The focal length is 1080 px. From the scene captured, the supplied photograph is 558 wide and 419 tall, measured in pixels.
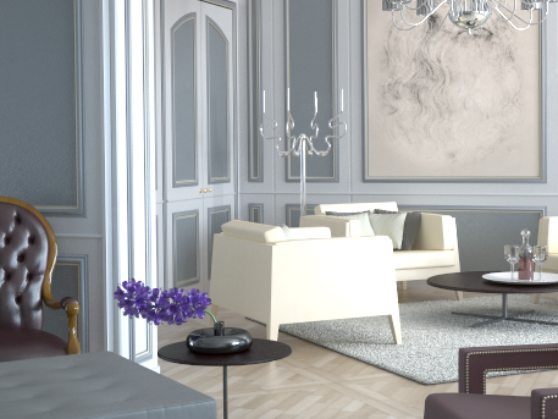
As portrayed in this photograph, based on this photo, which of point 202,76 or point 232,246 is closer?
point 232,246

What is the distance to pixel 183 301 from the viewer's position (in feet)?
11.0

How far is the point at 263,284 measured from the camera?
5260 millimetres

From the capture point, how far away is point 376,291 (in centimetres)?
540

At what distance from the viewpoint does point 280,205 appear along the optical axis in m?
7.98

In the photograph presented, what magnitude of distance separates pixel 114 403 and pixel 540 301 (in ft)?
15.0

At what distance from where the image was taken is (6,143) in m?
4.49

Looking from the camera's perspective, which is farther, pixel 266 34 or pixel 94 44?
pixel 266 34

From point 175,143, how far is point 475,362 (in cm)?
439

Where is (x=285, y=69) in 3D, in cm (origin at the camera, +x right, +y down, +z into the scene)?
(5, -103, 789)

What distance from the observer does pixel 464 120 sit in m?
7.45

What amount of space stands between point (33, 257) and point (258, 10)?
410 centimetres

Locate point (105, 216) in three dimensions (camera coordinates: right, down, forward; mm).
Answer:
(-691, 28, 4332)

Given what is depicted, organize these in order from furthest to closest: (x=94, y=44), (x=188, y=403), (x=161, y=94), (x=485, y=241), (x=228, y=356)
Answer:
1. (x=485, y=241)
2. (x=161, y=94)
3. (x=94, y=44)
4. (x=228, y=356)
5. (x=188, y=403)

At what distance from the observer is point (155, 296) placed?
3.33 m

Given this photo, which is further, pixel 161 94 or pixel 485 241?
pixel 485 241

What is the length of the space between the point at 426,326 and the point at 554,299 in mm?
1330

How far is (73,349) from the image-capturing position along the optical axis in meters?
3.93

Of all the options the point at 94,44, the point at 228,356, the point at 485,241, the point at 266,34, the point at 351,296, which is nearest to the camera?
the point at 228,356

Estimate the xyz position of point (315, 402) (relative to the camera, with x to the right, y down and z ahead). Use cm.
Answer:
(15, 76, 432)

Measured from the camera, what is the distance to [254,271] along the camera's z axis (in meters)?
5.36

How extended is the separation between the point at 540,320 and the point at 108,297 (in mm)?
2804

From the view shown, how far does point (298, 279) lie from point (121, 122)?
1339 millimetres
